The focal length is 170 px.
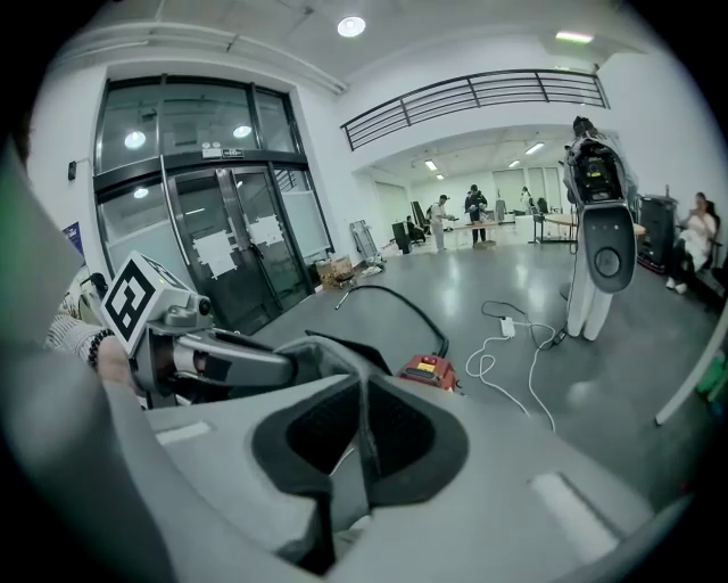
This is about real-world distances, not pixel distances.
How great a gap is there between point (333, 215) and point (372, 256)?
1.27 m

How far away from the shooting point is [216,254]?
1821 millimetres

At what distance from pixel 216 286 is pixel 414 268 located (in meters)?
3.12

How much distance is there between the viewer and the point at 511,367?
2.727 ft

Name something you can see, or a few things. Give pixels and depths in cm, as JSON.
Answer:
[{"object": "red vacuum cleaner", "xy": [429, 371], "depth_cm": 53.3}]

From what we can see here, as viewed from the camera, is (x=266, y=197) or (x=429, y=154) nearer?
(x=266, y=197)

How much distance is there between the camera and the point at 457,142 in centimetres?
292.2

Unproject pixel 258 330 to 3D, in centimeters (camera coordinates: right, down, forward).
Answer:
(-157.9, 59.8, 229.0)

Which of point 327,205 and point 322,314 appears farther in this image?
point 327,205

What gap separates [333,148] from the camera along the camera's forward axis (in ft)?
10.47

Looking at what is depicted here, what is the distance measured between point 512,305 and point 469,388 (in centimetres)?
103.6

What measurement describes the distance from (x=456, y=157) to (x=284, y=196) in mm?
5097

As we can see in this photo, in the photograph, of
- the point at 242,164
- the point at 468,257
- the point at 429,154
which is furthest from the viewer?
the point at 429,154

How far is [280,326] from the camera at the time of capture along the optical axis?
7.425 ft

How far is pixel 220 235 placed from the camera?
1.83 m

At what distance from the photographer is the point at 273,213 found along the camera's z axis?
8.183 ft

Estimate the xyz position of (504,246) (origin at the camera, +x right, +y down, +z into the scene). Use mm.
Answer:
(2990, -945, 3041)

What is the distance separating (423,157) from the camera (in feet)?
12.36
